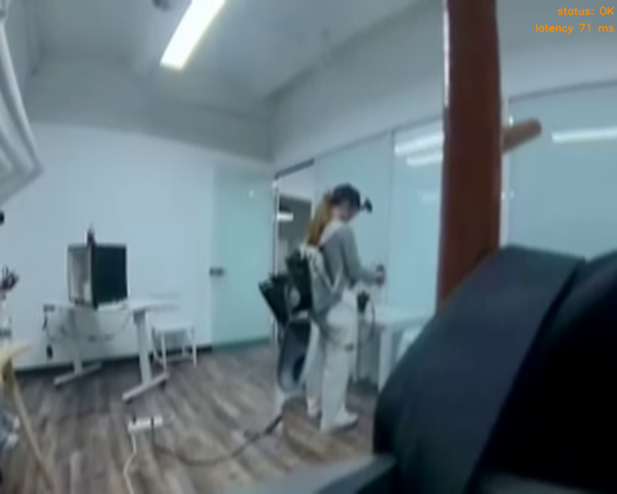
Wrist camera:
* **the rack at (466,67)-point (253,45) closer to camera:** The rack at (466,67).
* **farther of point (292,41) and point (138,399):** Point (292,41).
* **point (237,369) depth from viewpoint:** 3.39 m.
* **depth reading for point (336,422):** 1.89 m.
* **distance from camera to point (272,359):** 3.73 m.
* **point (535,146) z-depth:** 1.82 m.
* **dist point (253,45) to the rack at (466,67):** 3.99 m.
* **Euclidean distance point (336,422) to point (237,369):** 1.81 m.
